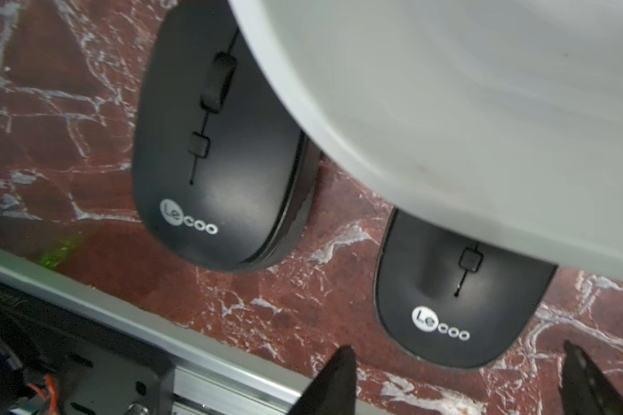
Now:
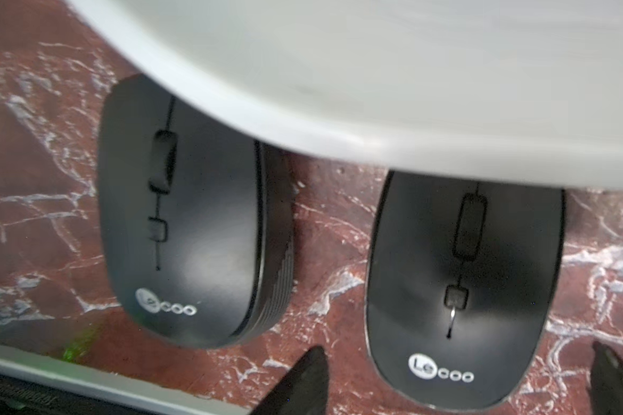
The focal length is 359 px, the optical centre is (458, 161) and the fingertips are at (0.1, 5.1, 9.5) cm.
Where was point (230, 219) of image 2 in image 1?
[271, 150]
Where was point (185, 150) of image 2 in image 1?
[239, 77]
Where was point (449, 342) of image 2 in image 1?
[455, 300]
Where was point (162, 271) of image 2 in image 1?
[194, 186]
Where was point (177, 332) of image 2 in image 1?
[183, 248]
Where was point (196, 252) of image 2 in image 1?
[232, 175]
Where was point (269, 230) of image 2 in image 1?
[302, 169]
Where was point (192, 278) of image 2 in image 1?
[222, 198]
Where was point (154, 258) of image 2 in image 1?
[190, 172]
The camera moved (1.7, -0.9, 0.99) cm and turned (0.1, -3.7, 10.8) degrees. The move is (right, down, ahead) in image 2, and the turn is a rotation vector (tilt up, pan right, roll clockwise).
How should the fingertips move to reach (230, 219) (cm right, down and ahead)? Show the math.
Same point in image 1: (271, 150)
Lens distortion: small
Corrected for the turn = (271, 150) rotated by (-0.1, 3.7, -10.8) degrees = (301, 183)
Disparity in x = 301 − 230 = 71 px
Pixels from centre = 301 − 458 = -157 px
Depth = (focal length × move right − pixels from centre × move ahead) / disparity = (359 × 1.7 − (-157) × 0.99) / 71 = (610.3 − (-155.43)) / 71 = 765.73 / 71 = 10.8 cm
Right of the camera ≈ -6.9 cm
Down from the camera ≈ 1.6 cm
Offset = (right, down, depth) − fingertips = (-6.9, 1.6, 10.8) − (0.1, 5.1, 9.5) = (-7.0, -3.5, 1.3) cm
Between the fingers? no
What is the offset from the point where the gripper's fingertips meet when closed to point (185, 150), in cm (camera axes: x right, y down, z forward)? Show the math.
Same point in image 1: (239, 77)
Lens distortion: small
Corrected for the turn = (239, 77) rotated by (-0.1, 3.7, -10.8) degrees = (258, 120)
Disparity in x = 258 − 185 = 73 px
Pixels from centre = 258 − 458 = -200 px
Depth = (focal length × move right − pixels from centre × move ahead) / disparity = (359 × 1.7 − (-200) × 0.99) / 73 = (610.3 − (-198)) / 73 = 808.3 / 73 = 11.1 cm
Right of the camera = (x − centre x) × depth / focal length = (185 − 458) × 11.1 / 359 = -8.4 cm
Down from the camera = (y − centre y) × depth / focal length = (150 − 161) × 11.1 / 359 = -0.3 cm
Offset = (right, down, depth) − fingertips = (-8.4, -0.3, 11.1) − (0.1, 5.1, 9.5) = (-8.5, -5.4, 1.6) cm
Between the fingers? no
